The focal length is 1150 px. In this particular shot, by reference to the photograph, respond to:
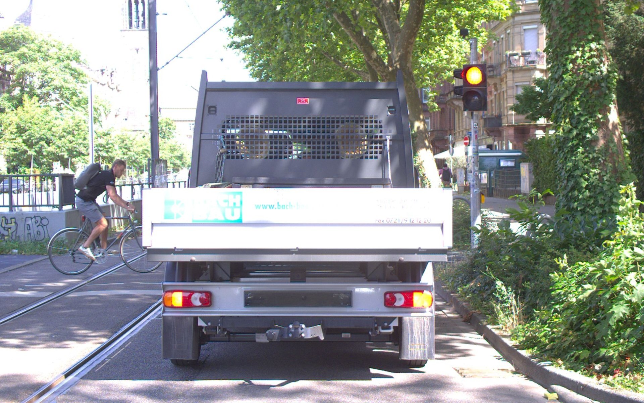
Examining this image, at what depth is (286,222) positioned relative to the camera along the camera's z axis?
7.70 meters

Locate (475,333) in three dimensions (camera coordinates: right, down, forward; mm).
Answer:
(1472, 1282, 10876)

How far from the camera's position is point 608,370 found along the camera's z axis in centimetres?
801

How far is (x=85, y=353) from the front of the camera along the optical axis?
976 centimetres

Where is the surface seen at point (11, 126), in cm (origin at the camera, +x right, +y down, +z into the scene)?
(-2104, -481, 7833)

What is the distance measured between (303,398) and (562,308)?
3.36 m

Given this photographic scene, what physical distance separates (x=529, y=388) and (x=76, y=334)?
4.58 metres

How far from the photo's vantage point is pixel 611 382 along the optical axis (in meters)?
7.78

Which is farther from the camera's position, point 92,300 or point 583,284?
point 92,300

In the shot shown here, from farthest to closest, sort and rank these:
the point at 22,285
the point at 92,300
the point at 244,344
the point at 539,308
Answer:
the point at 22,285 > the point at 92,300 > the point at 539,308 > the point at 244,344

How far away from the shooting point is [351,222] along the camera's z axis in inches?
302

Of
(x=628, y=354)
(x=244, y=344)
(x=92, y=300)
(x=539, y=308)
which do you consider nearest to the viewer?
(x=628, y=354)

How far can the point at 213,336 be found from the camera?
27.1ft

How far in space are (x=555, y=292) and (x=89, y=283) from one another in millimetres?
7685

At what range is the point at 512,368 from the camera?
9.04 metres

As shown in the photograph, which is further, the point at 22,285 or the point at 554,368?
the point at 22,285

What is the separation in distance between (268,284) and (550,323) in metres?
2.24

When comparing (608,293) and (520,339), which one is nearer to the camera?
(608,293)

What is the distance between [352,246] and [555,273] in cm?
362

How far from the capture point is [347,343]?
894 centimetres

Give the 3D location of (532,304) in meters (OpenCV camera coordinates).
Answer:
(2.08, 1.04, 11.21)

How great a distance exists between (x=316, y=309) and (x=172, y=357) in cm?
118

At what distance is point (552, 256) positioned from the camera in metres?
10.9
